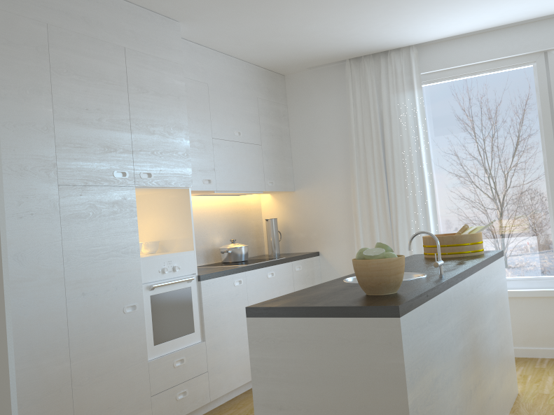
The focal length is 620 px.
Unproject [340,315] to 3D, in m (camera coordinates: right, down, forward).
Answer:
(0.22, 0.38, 2.21)

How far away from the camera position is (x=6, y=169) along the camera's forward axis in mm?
2878

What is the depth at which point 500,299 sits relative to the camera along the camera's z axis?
3.94m

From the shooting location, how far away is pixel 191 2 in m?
3.89

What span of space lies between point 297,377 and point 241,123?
3.30 m

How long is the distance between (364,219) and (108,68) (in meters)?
2.92

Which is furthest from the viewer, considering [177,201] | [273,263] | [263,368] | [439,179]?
[439,179]

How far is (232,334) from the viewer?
4.50 m

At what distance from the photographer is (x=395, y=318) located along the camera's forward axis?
2.11 m

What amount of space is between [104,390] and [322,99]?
11.7 feet

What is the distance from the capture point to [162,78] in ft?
13.2

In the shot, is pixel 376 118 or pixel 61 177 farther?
pixel 376 118

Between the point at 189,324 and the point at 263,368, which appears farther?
the point at 189,324

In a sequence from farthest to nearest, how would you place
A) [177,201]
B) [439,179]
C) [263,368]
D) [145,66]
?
[439,179], [177,201], [145,66], [263,368]

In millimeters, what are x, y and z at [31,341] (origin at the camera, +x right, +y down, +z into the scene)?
(-1172, 641, 2926)

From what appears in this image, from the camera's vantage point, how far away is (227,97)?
5114 millimetres

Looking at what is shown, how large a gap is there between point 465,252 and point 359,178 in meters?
1.89

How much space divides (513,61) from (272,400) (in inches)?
157

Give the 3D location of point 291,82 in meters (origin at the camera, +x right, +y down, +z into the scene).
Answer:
(0.14, -1.23, 6.08)

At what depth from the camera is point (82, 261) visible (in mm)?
3258

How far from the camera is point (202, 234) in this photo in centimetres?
530

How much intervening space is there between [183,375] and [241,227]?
6.99ft

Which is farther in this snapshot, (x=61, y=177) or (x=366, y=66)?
(x=366, y=66)
